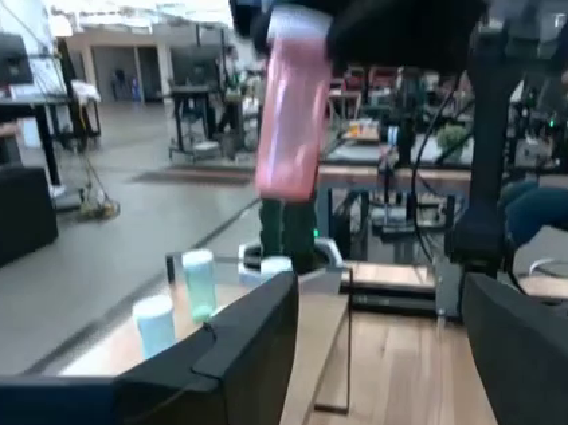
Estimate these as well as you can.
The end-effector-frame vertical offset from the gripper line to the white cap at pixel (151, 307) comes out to 4 inches down.
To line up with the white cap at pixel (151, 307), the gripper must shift left.
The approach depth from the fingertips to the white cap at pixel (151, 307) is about 7 inches.
